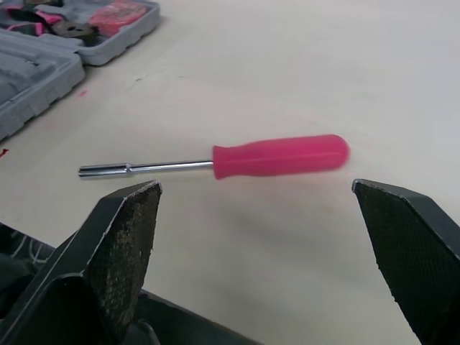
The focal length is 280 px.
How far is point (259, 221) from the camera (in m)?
0.15
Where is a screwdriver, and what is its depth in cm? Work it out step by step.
Position in the image: (286, 156)
Edges: (78, 174), (348, 150)
Apparent size = sqrt((348 - 78)**2 + (174 - 150)**2) = 271 px
Actual size ~ 17.6 cm
Depth = focal length * actual size / apparent size = 280 * 17.6 / 271 = 18.2 cm
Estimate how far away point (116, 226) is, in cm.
6.6
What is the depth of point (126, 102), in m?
0.23
